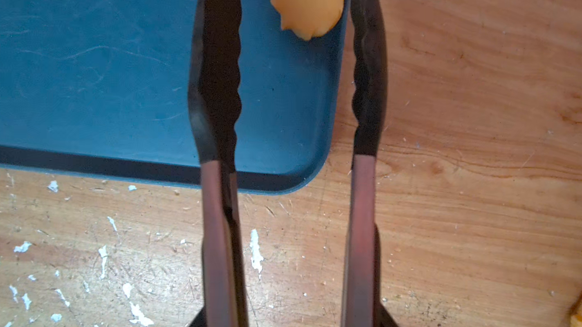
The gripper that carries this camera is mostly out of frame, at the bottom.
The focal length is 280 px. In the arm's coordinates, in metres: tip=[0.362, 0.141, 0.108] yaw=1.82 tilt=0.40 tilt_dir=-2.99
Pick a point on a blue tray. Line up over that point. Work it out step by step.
Blue tray: at (52, 7)
Where the gripper would land: (289, 224)
Gap right in the image ≈ -0.145 m
Gap up in the image ≈ 0.129 m
Image right, in the arm's axes = (cos(yaw), sin(yaw)) = (cos(1.82), sin(1.82)) = (-0.247, 0.969)
Image up, in the arm's axes = (-sin(yaw), cos(yaw)) = (-0.969, -0.247)
Move = gap right × image right + gap up × image up = -0.145 × (-0.247, 0.969) + 0.129 × (-0.969, -0.247) = (-0.089, -0.172) m
New position = tip + move = (0.362, 0.141) + (-0.089, -0.172) = (0.273, -0.031) m
Length of the move = √((-0.089)² + (-0.172)²) = 0.194 m
Lined up before moving (within 0.02 m)? 0.194 ≥ 0.02, so no
